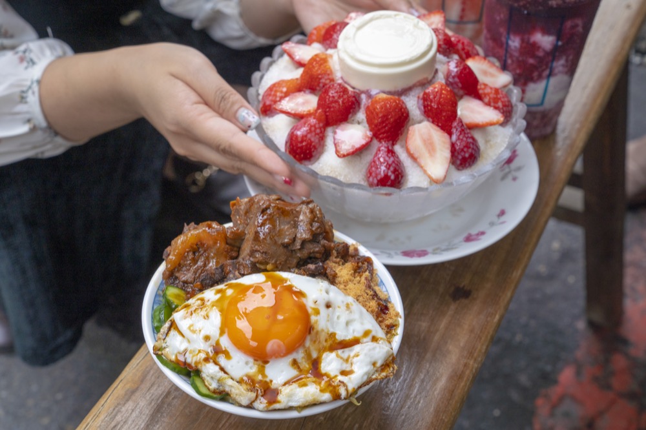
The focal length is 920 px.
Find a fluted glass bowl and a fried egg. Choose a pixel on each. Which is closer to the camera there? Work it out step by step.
Fluted glass bowl: at (387, 197), depth ≈ 61.9 cm
Fried egg: at (278, 341), depth ≈ 50.9 cm
Compare the depths: 50.9 < 61.9
Closer to the camera: fried egg
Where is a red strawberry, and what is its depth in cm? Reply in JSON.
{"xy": [429, 150], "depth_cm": 62.6}
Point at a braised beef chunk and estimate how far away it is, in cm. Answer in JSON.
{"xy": [250, 244], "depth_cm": 55.7}
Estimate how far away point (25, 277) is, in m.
0.762
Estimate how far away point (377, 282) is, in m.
0.568
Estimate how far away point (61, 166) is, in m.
0.770
